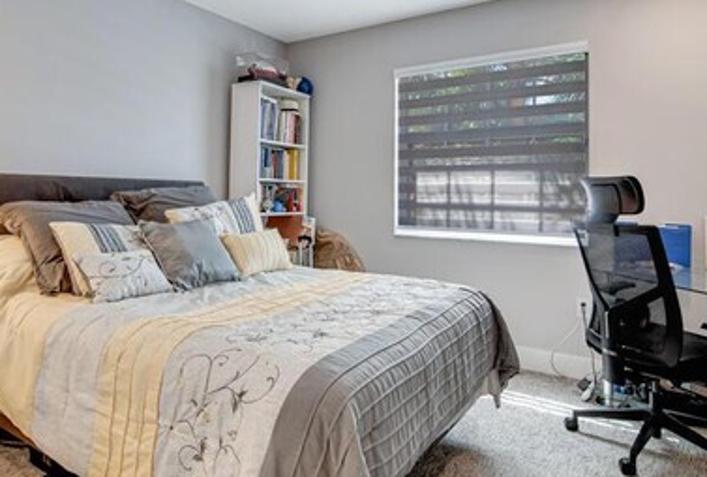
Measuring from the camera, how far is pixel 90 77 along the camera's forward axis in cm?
290

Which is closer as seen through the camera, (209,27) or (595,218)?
(595,218)

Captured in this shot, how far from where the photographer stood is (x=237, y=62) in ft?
12.7

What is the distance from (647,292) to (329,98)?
284 centimetres

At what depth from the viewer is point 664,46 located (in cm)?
302

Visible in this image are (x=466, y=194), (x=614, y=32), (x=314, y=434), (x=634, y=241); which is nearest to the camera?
(x=314, y=434)

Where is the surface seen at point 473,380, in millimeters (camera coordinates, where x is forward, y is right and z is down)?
(2315, 509, 599)

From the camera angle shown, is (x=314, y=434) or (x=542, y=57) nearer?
(x=314, y=434)

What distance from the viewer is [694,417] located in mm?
2772

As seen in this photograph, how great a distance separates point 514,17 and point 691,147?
4.41 feet

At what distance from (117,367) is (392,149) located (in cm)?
283

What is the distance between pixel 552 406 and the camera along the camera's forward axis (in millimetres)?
2983

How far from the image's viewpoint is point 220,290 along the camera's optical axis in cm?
239

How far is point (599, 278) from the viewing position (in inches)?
97.0

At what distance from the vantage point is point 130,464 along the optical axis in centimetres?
157

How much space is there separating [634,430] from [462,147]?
6.64 ft

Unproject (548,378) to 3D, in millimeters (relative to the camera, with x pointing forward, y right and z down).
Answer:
(3442, 1227, 869)

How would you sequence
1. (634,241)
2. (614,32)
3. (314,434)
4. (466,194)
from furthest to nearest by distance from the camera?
(466,194) > (614,32) > (634,241) > (314,434)

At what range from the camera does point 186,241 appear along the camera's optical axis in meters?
2.47

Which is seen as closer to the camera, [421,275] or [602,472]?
[602,472]

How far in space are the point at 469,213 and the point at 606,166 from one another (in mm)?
949

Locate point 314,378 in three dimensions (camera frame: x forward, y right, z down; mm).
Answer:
(1412, -112, 369)

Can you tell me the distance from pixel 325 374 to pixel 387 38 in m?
3.20
